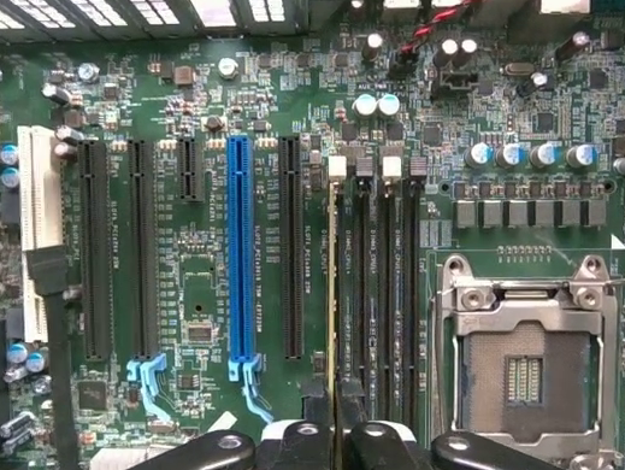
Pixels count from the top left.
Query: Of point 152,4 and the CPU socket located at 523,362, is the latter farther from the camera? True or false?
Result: True
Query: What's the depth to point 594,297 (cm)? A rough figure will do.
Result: 19 centimetres
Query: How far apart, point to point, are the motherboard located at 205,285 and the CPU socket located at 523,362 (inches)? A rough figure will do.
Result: 5 inches
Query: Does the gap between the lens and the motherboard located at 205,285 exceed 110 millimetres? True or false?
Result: True
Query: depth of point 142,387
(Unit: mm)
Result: 183 millimetres
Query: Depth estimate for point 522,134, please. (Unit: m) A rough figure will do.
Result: 0.19 metres
